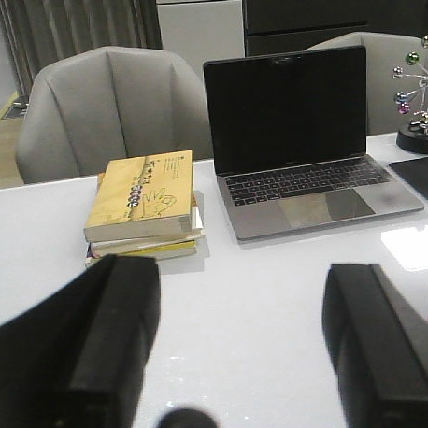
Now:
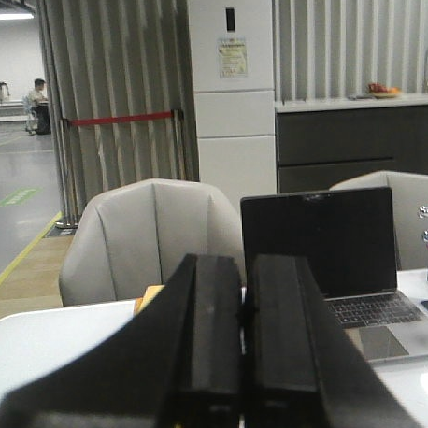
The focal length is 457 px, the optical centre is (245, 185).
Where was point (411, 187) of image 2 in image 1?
[386, 47]
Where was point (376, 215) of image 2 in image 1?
[348, 77]
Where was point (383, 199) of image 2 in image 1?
[357, 59]
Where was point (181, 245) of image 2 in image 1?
[144, 119]
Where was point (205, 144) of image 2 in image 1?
[166, 11]
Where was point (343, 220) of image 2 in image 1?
[313, 83]
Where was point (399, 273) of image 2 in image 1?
[368, 137]
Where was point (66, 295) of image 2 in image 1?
[25, 173]
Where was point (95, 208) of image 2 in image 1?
[45, 81]
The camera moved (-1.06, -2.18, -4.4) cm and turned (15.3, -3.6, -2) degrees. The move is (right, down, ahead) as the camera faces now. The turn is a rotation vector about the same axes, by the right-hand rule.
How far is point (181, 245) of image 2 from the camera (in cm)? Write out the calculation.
In image 1: (144, 119)
Lens distortion: small
Corrected for the turn = (144, 119) rotated by (-15.3, 3.6, 2) degrees = (174, 239)
Parallax in x = 174 − 181 = -7 px, too small to triangulate
Depth by eye ≈ 121.9 cm
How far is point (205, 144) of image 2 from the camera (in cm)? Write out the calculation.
In image 1: (166, 11)
Lens distortion: small
Corrected for the turn = (166, 11) rotated by (-15.3, 3.6, 2) degrees = (203, 140)
Parallax in y = 140 − 144 = -4 px, too small to triangulate
Depth by eye ≈ 344.8 cm
